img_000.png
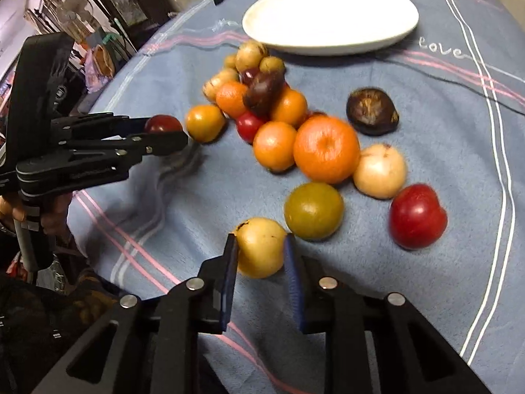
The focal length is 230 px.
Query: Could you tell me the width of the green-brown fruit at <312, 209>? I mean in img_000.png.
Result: roughly 0.039 m
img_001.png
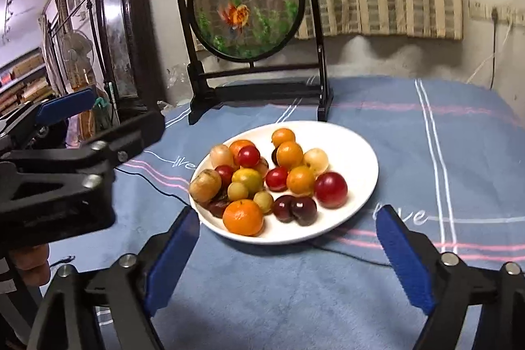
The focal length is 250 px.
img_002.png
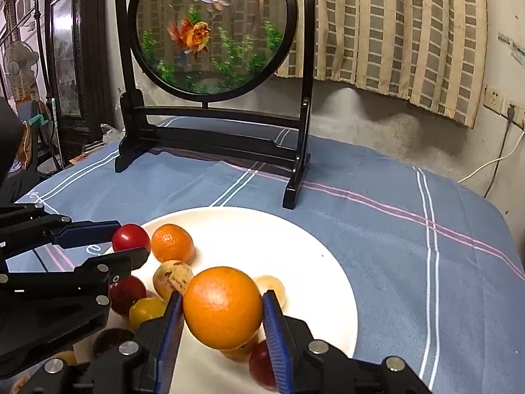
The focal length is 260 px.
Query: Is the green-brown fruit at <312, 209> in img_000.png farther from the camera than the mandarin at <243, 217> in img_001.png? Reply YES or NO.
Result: NO
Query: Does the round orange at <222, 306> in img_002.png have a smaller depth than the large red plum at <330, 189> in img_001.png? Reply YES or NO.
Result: YES
